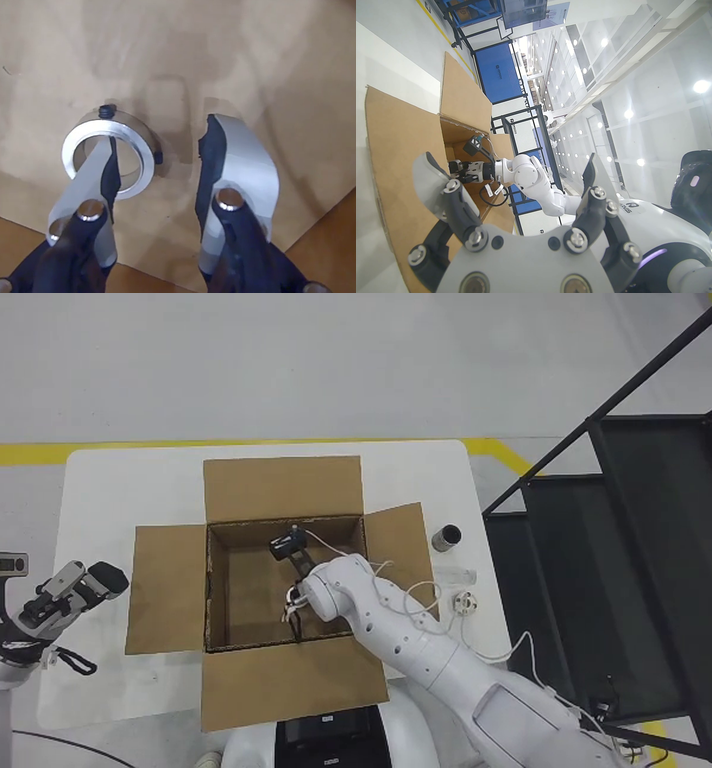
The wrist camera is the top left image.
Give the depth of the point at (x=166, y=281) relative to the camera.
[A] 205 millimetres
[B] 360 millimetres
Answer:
A
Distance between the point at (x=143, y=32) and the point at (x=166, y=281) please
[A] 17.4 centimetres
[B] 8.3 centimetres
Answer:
A
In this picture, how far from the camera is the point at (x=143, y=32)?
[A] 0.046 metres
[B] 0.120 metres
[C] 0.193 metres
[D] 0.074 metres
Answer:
B
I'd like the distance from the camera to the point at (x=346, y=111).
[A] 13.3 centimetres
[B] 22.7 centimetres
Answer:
A
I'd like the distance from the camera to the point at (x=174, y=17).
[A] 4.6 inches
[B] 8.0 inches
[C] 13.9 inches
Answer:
A
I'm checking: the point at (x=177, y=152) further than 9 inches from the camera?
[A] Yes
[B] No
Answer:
B
